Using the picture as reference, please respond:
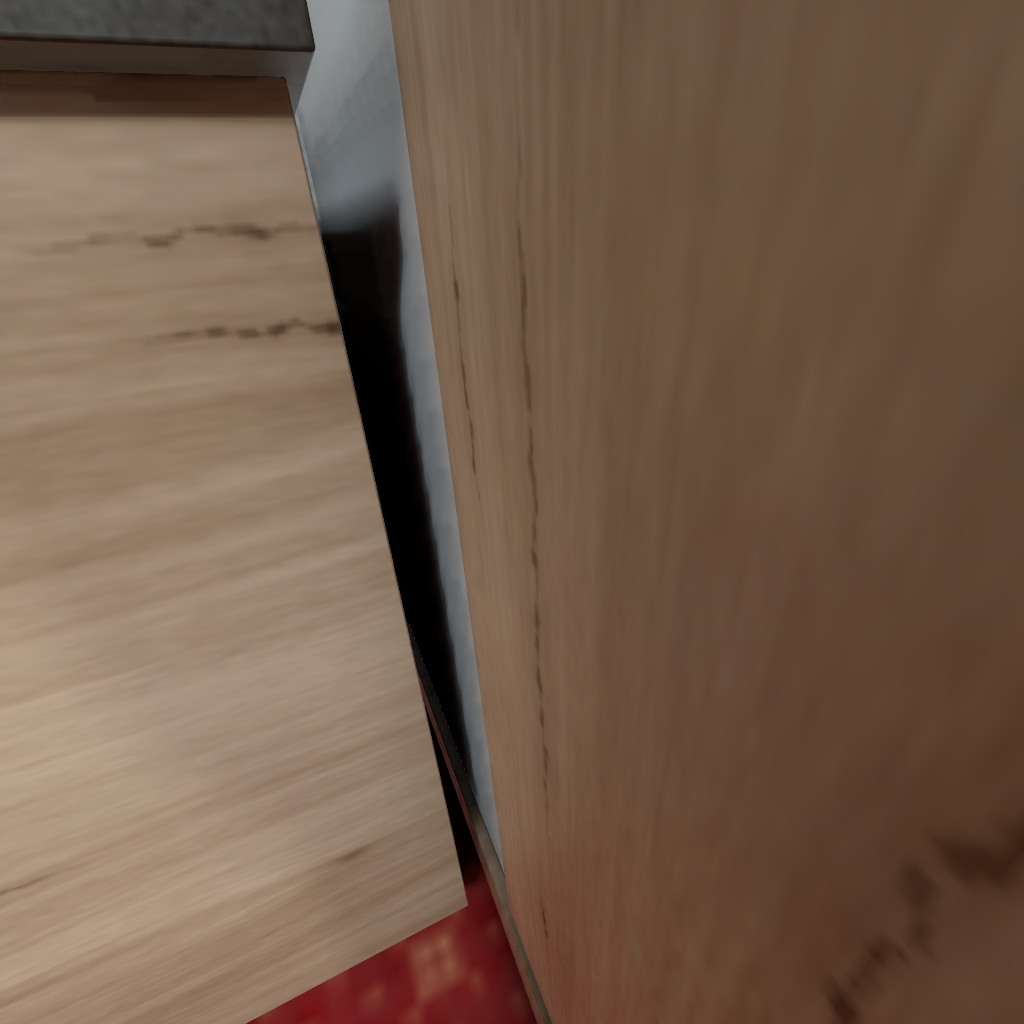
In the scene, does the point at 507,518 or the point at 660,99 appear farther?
the point at 507,518

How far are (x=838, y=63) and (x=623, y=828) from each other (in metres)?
0.219

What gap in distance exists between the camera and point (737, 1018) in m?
0.147

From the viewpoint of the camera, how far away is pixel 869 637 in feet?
0.253

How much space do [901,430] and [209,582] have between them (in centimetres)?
33.2

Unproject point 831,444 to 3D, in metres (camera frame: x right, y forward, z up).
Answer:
(0.048, 0.075, 0.010)

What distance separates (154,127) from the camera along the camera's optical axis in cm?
20.5

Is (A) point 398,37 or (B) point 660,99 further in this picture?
(A) point 398,37

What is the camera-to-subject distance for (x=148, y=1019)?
456 mm

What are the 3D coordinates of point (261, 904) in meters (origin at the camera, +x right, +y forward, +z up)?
(-0.223, 0.448, -0.350)

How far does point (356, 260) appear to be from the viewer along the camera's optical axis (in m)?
0.487

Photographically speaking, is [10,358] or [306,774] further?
[306,774]

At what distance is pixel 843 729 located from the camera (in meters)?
0.086

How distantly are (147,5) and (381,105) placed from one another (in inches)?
4.87

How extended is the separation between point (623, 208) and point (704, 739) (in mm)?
124

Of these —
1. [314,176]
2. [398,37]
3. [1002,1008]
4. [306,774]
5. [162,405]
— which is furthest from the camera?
[314,176]

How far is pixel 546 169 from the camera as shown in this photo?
0.126 m

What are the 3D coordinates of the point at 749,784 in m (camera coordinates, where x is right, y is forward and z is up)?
(0.054, 0.114, -0.062)

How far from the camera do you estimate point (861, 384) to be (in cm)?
6.9

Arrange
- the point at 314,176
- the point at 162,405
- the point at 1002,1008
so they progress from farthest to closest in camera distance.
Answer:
the point at 314,176
the point at 162,405
the point at 1002,1008

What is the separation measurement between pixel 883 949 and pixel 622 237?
144mm

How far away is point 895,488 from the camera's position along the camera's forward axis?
0.068 metres

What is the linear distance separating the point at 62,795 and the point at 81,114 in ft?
1.243
